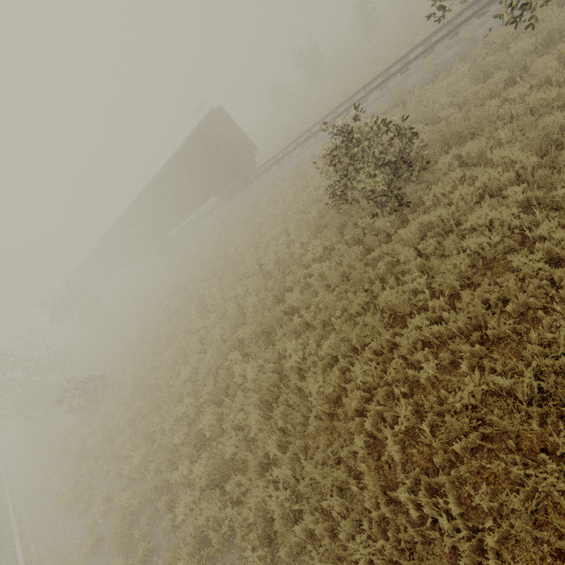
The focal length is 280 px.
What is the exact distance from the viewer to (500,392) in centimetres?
406

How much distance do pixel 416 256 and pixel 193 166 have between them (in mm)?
17892

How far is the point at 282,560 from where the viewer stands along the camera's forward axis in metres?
4.77

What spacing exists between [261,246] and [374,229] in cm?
632

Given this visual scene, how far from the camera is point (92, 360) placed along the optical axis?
21469 mm

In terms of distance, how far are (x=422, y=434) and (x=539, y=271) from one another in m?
3.26

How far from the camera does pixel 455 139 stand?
27.5ft

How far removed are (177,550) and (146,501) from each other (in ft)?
8.45

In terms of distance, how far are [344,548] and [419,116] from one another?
1192 centimetres

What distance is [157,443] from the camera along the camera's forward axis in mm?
8344

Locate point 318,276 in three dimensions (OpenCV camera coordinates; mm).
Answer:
(1127, -181, 8906)

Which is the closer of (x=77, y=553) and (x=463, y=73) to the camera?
(x=77, y=553)

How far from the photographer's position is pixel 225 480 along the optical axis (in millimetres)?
6699

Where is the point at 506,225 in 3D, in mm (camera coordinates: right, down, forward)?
(4264, -1085, 5383)

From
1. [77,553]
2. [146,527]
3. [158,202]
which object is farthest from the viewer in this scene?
[158,202]

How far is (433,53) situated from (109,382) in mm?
22454

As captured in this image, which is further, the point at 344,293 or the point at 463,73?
the point at 463,73

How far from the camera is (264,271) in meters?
11.5

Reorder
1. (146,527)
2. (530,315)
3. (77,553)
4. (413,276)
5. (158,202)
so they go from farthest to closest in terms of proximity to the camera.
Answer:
(158,202)
(77,553)
(146,527)
(413,276)
(530,315)

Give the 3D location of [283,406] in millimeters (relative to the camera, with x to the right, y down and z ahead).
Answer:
(31, 2861, 6516)

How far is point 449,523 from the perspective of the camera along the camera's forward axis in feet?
12.3

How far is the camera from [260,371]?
7.95m

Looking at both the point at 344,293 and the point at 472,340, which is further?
the point at 344,293
